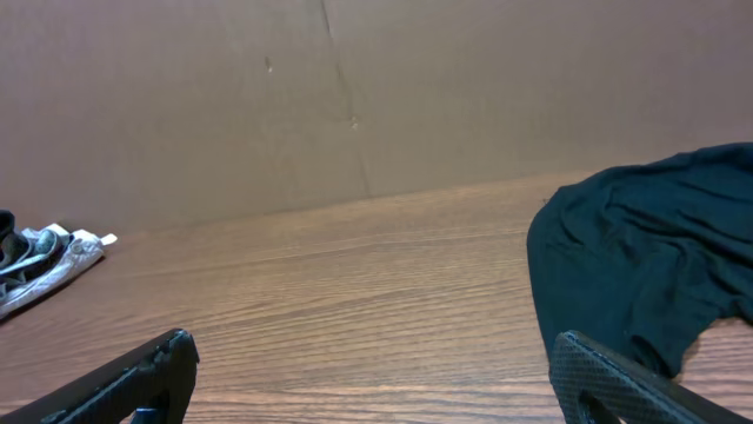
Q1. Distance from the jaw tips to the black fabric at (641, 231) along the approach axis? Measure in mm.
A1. 287

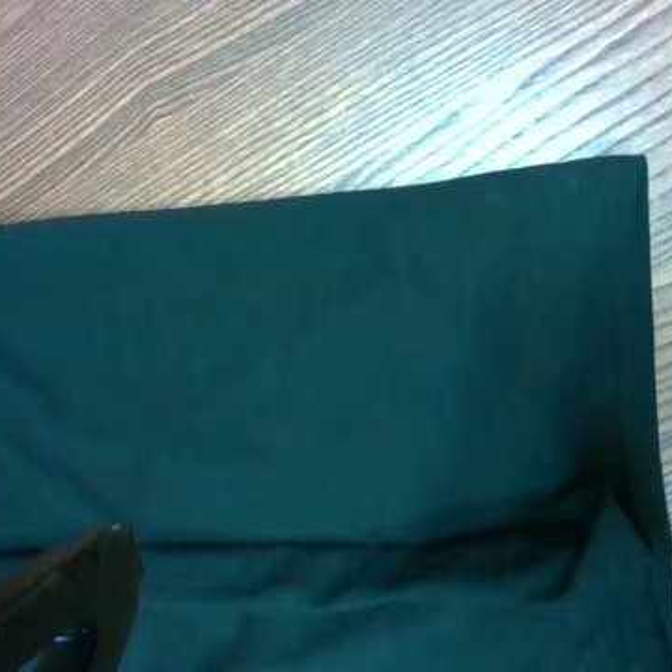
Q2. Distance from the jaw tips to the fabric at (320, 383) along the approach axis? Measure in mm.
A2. 215

